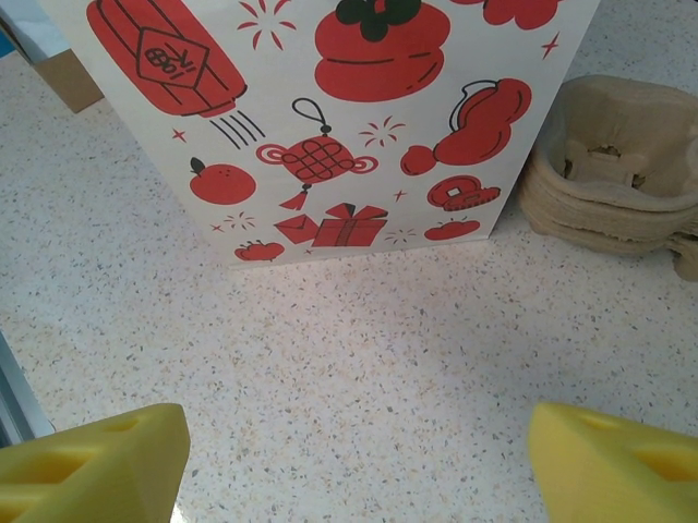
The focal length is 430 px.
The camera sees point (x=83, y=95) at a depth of 42 centimeters.
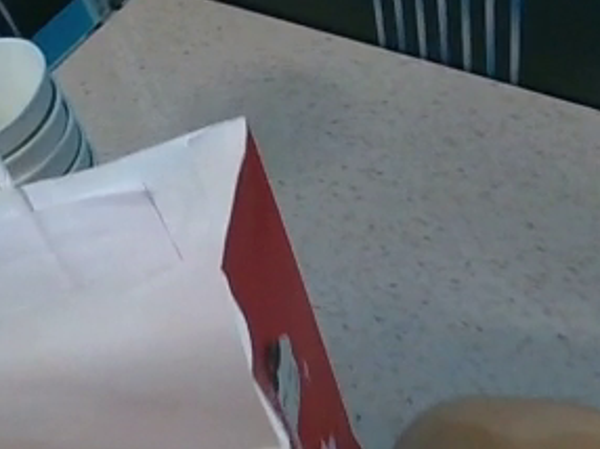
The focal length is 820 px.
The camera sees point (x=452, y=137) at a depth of 58 centimeters.
